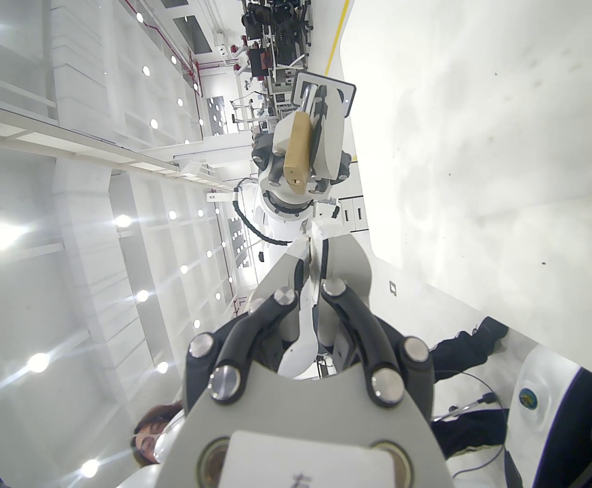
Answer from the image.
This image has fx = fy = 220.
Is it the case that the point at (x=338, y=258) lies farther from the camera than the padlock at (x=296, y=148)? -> No.
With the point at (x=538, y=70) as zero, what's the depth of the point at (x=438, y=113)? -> 13.0 cm.
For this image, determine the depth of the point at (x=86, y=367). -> 342.8 cm.
